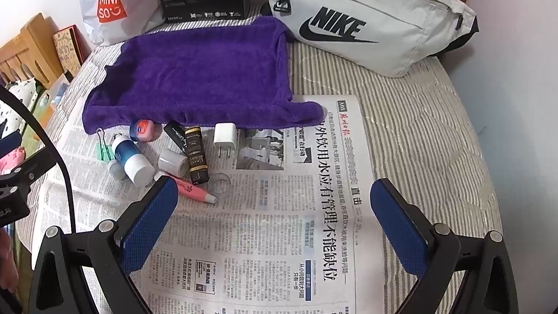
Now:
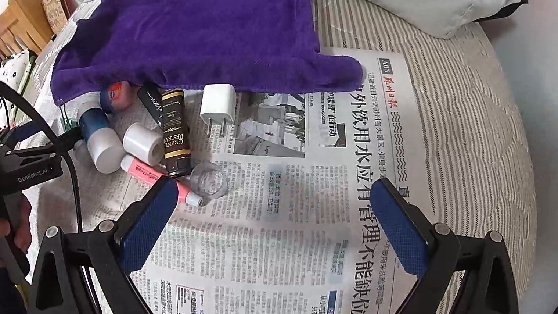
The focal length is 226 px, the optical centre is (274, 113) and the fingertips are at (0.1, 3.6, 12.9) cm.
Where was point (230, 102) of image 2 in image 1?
[233, 135]
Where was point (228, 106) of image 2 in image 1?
[232, 138]
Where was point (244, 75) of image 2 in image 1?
[241, 117]
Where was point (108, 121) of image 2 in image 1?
[137, 148]
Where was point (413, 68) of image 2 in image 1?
[365, 105]
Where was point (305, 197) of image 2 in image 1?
[284, 195]
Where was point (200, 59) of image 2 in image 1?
[209, 106]
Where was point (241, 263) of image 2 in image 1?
[242, 240]
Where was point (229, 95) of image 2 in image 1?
[232, 130]
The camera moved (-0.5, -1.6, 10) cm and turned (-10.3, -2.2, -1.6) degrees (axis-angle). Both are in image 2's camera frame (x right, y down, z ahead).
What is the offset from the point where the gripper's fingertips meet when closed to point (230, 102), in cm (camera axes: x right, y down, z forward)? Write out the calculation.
Same point in image 1: (233, 135)
Lens distortion: too large to triangulate
Depth by eye ≈ 18.7 cm
Right of the camera = (x - centre x) × depth / focal length = (230 - 274) × 18.7 / 226 = -3.6 cm
Down from the camera = (y - centre y) × depth / focal length = (102 - 113) × 18.7 / 226 = -0.9 cm
Offset = (right, down, depth) - fingertips = (-3.6, -0.9, 18.7) - (0.1, 3.6, 12.9) = (-3.7, -4.5, 5.8) cm
Between the fingers? no
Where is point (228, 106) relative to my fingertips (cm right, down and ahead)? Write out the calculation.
Same point in image 1: (232, 138)
Lens distortion: too large to triangulate
Depth by eye ≈ 18.5 cm
Right of the camera = (x - centre x) × depth / focal length = (228 - 274) × 18.5 / 226 = -3.8 cm
Down from the camera = (y - centre y) × depth / focal length = (106 - 113) × 18.5 / 226 = -0.6 cm
Offset = (right, down, depth) - fingertips = (-3.8, -0.6, 18.5) - (0.1, 3.6, 12.9) = (-3.9, -4.2, 5.6) cm
Between the fingers? no
